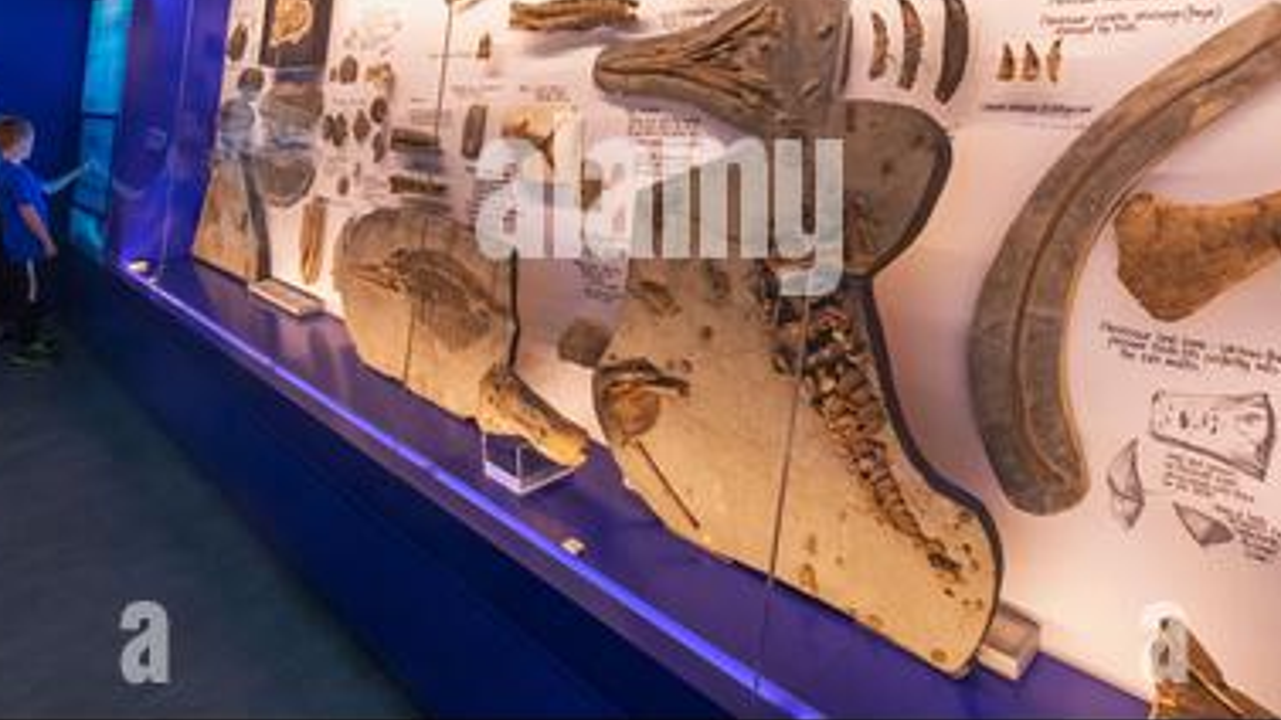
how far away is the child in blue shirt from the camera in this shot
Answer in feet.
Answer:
Around 14.4ft.
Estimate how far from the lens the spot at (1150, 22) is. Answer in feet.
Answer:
Around 4.7ft.
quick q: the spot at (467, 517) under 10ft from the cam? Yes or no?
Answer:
Yes.
